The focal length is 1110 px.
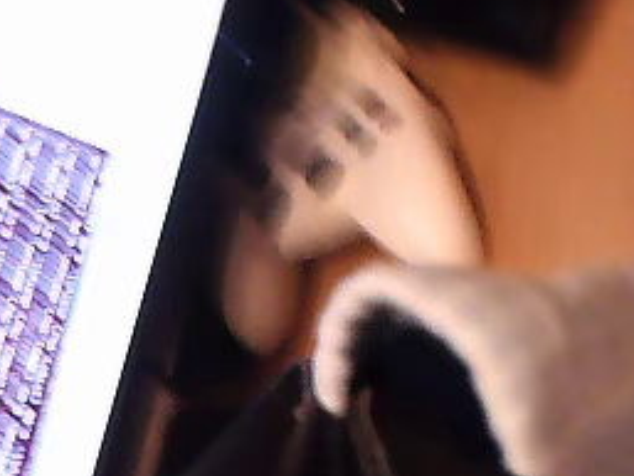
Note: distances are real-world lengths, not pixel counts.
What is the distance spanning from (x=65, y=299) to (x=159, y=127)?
0.077 m

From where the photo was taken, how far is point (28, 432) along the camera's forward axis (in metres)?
0.405

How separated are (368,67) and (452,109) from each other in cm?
4.9

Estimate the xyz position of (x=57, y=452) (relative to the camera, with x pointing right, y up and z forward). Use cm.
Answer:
(-9.4, -7.7, 41.0)

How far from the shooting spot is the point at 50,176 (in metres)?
0.413

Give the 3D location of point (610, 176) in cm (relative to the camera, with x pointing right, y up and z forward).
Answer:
(12.4, 2.6, 47.5)

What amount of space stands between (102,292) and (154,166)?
54 mm

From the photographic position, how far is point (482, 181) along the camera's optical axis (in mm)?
526

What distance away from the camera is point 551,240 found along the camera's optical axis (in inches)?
19.09

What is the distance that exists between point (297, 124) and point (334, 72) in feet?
0.108

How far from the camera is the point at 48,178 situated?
0.412 metres

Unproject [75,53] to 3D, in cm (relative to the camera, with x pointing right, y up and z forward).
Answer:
(-9.3, 7.1, 42.1)

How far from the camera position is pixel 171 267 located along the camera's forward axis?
0.442 meters

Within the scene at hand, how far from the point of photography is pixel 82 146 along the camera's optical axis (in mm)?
420

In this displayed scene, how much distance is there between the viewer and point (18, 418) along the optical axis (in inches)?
15.91

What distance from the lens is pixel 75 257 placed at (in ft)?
1.380
